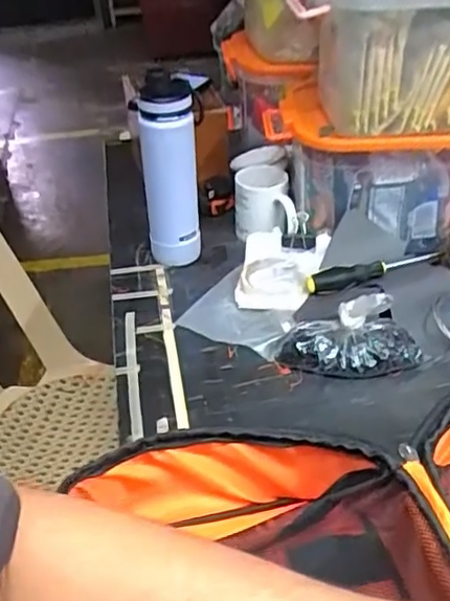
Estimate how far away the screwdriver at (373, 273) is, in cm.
84.4
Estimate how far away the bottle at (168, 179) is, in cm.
86.9
